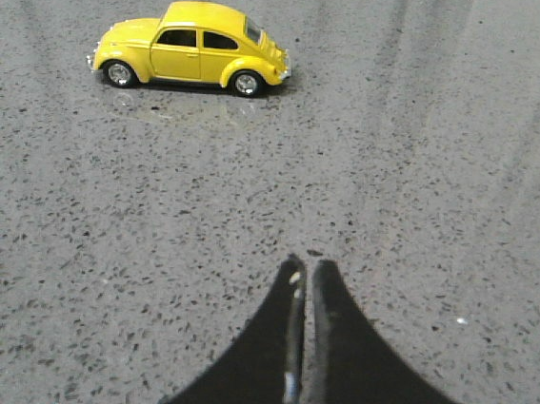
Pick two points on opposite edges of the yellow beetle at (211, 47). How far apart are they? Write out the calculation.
Real size ~ 10.5 cm
Endpoints: (101, 40), (287, 53)
Size in pixels = sqrt((287 - 101)**2 + (53 - 40)**2) = 186 px
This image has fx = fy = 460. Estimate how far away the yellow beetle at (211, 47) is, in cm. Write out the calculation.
Distance = focal length * real size / size in pixels = 460 * 10.5 / 186 = 26.0 cm
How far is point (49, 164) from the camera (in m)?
0.206
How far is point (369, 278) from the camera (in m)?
0.176
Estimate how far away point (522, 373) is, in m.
0.153
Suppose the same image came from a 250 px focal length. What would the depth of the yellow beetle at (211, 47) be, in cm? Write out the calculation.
Distance = focal length * real size / size in pixels = 250 * 10.5 / 186 = 14.1 cm
